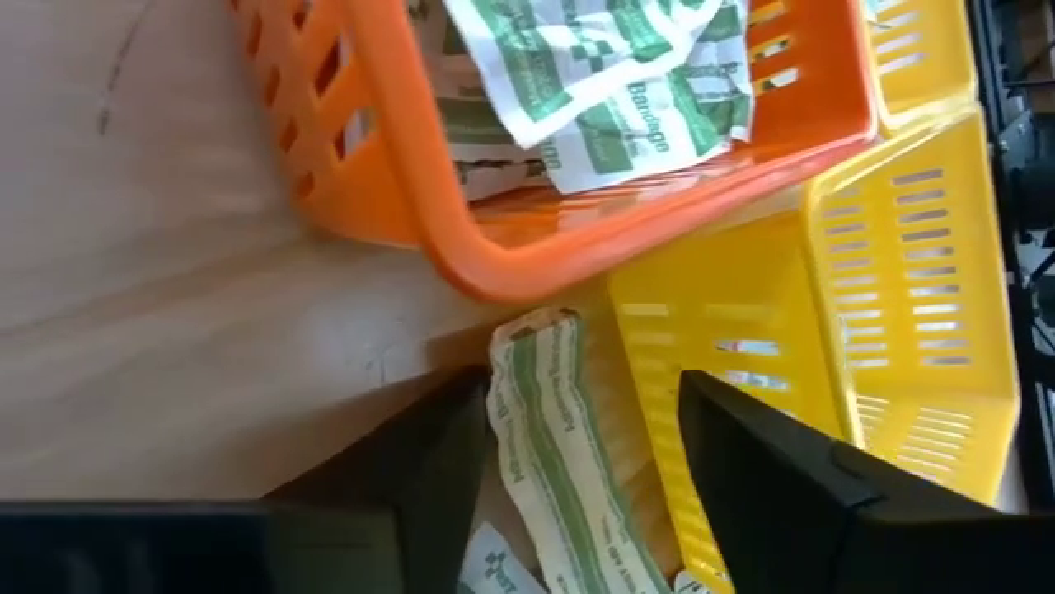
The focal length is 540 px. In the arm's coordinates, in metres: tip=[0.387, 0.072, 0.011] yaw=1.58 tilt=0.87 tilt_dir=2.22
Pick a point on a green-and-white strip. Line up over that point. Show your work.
Green-and-white strip: at (553, 446)
Going straight down, the gripper lands at: (551, 393)
Offset right in the image: about 0.002 m
Offset up in the image: about -0.011 m
Image right, in the arm's axes = (cos(yaw), sin(yaw)) = (cos(1.58), sin(1.58)) = (-0.009, 1.000)
Image up, in the arm's axes = (-sin(yaw), cos(yaw)) = (-1.000, -0.009)
Move = offset right * image right + offset up * image up = 0.002 * (-0.009, 1.000) + (-0.011) * (-1.000, -0.009) = (0.011, 0.002) m
New position = tip + move = (0.387, 0.072) + (0.011, 0.002) = (0.398, 0.074) m
Distance to move = sqrt(0.011^2 + 0.002^2) = 0.011 m
Lined up already (within 0.02 m)? 0.011 < 0.02, so yes
